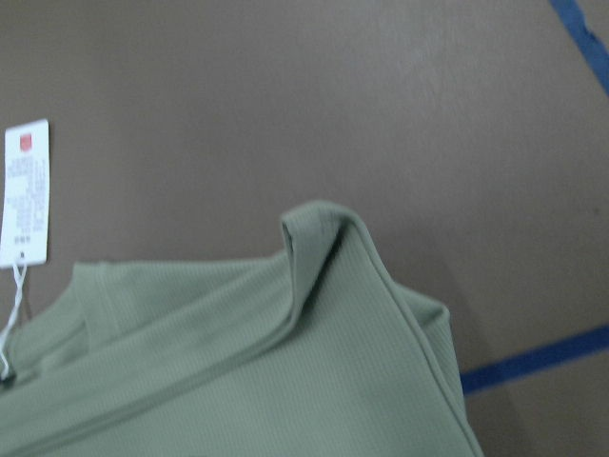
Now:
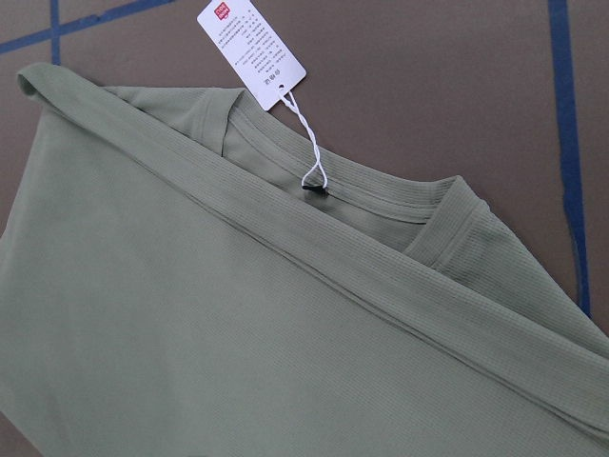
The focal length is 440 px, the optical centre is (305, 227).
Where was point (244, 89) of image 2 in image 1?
out of view
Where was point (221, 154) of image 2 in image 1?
out of view
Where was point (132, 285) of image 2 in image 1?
out of view
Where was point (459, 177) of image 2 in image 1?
out of view
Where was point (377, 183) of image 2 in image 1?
out of view
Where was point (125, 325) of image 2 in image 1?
out of view
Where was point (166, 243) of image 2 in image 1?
out of view
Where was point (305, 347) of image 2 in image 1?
out of view
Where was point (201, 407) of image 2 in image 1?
out of view
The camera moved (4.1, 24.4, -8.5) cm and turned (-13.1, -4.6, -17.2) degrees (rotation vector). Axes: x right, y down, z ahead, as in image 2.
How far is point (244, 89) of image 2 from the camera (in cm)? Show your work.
In image 1: out of view, so can't triangulate
Depth ≈ 32.1 cm
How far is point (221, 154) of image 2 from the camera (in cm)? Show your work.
In image 1: out of view, so can't triangulate
Depth ≈ 32.3 cm
